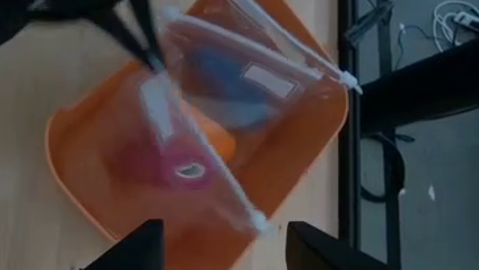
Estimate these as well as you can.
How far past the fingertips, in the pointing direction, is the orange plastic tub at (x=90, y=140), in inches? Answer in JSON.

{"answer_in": 12.2}

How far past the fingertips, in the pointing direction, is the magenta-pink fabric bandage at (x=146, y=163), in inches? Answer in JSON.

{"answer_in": 11.4}

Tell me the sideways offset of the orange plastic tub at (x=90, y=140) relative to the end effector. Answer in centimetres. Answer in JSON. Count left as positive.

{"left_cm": 10.6}

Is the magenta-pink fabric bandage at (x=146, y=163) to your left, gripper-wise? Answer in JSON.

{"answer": true}

